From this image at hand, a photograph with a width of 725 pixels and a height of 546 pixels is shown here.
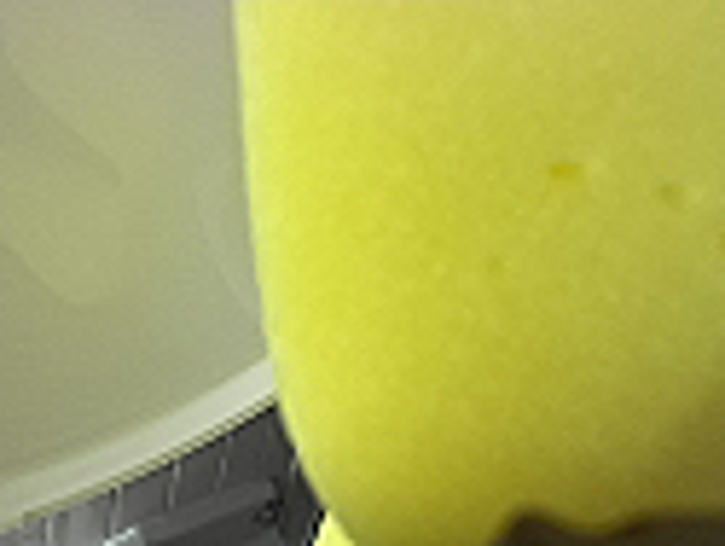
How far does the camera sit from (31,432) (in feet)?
0.672

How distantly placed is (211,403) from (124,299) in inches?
2.41

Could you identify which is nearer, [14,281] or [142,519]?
[14,281]

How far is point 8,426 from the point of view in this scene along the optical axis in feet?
0.658

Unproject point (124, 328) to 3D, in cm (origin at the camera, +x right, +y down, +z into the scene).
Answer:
(-10.1, 2.3, 21.6)

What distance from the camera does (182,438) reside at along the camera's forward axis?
0.225 m

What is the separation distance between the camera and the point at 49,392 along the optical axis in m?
0.206

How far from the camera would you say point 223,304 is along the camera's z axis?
236mm

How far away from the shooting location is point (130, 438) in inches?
8.71

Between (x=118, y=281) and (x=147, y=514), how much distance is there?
0.660 m

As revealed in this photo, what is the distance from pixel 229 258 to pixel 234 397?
2.55 inches

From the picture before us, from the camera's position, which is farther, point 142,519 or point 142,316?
point 142,519

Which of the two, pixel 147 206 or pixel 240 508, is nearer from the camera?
pixel 147 206

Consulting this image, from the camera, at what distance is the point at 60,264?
7.81 inches

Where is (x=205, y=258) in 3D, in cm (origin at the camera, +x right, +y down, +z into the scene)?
(-7.0, -0.7, 22.8)

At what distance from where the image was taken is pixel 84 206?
198 millimetres

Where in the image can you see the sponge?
[548, 264]

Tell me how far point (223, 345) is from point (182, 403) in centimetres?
3.1
